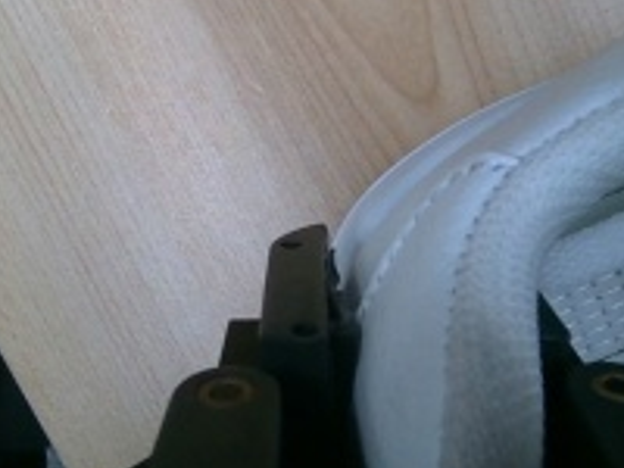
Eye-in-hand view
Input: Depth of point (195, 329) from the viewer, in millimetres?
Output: The depth of point (195, 329) is 157 mm.
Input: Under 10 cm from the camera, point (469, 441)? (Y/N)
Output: Y.
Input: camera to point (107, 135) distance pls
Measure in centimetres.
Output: The z-distance from the camera to point (107, 135) is 15.4 cm.
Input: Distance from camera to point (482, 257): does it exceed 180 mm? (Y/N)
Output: N.
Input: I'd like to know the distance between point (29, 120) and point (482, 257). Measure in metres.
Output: Measured in 3D, the distance from point (29, 120) to point (482, 257) is 0.121 m.
